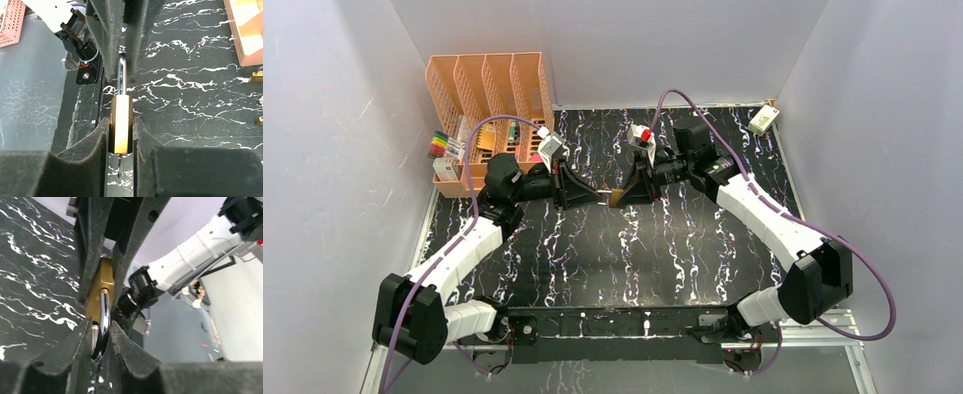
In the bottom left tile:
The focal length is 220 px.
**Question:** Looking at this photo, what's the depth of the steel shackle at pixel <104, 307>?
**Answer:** 13.9 centimeters

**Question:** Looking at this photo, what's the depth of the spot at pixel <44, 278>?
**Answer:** 49.4 centimeters

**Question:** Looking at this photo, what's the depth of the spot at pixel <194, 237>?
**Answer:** 48.8 centimeters

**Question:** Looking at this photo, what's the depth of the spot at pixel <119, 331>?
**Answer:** 11.3 centimeters

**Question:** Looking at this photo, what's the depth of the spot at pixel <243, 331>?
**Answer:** 260.6 centimeters

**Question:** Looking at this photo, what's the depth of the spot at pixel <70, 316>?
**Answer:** 48.6 centimeters

